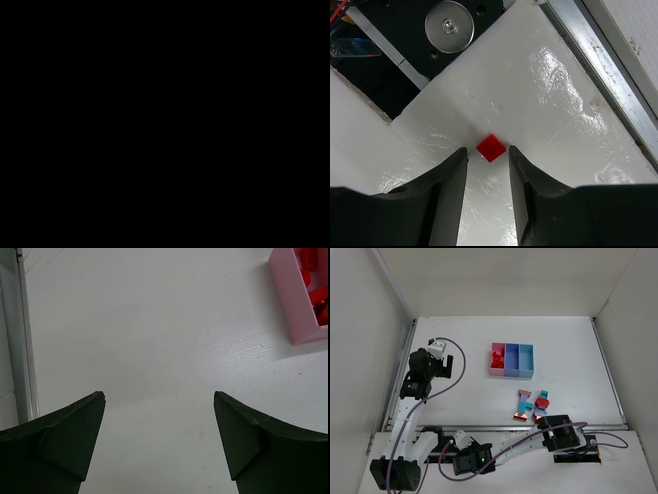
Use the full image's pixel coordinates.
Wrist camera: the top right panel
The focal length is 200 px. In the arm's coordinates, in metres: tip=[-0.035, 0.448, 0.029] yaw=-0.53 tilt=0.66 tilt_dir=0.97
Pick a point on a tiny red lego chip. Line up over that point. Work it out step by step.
Tiny red lego chip: at (491, 147)
Going straight down, the gripper lands at: (487, 149)
Offset right in the picture ≈ 0.003 m
Offset up in the picture ≈ 0.002 m
Picture right, in the arm's axes = (cos(yaw), sin(yaw)) = (cos(-0.53), sin(-0.53)) = (0.863, -0.506)
Picture up, in the arm's axes = (-sin(yaw), cos(yaw)) = (0.506, 0.863)
Move = offset right × picture right + offset up × picture up = 0.003 × (0.863, -0.506) + 0.002 × (0.506, 0.863) = (0.004, 0.000) m
New position = tip + move = (-0.035, 0.448) + (0.004, 0.000) = (-0.031, 0.448) m
Length of the move = √(0.004² + 0.000²) = 0.004 m
Lined up to begin with (within 0.02 m)? 0.004 < 0.02, so yes
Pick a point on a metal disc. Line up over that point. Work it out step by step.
Metal disc: at (449, 19)
Going straight down, the gripper lands at: (487, 149)
Offset right in the picture ≈ -0.022 m
Offset up in the picture ≈ 0.088 m
Picture right, in the arm's axes = (cos(yaw), sin(yaw)) = (cos(-0.53), sin(-0.53)) = (0.863, -0.506)
Picture up, in the arm's axes = (-sin(yaw), cos(yaw)) = (0.506, 0.863)
Move = offset right × picture right + offset up × picture up = -0.022 × (0.863, -0.506) + 0.088 × (0.506, 0.863) = (0.026, 0.087) m
New position = tip + move = (-0.035, 0.448) + (0.026, 0.087) = (-0.009, 0.535) m
Length of the move = √(0.026² + 0.087²) = 0.091 m
Lined up to begin with (within 0.02 m)? 0.091 ≥ 0.02, so no
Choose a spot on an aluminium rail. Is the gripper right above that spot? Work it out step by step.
Aluminium rail: at (597, 46)
Going straight down, the gripper lands at: (487, 149)
Offset right in the picture ≈ 0.087 m
Offset up in the picture ≈ 0.077 m
Picture right, in the arm's axes = (cos(yaw), sin(yaw)) = (cos(-0.53), sin(-0.53)) = (0.863, -0.506)
Picture up, in the arm's axes = (-sin(yaw), cos(yaw)) = (0.506, 0.863)
Move = offset right × picture right + offset up × picture up = 0.087 × (0.863, -0.506) + 0.077 × (0.506, 0.863) = (0.114, 0.022) m
New position = tip + move = (-0.035, 0.448) + (0.114, 0.022) = (0.079, 0.470) m
Length of the move = √(0.114² + 0.022²) = 0.116 m
Lined up (within 0.02 m)? 0.116 ≥ 0.02, so no
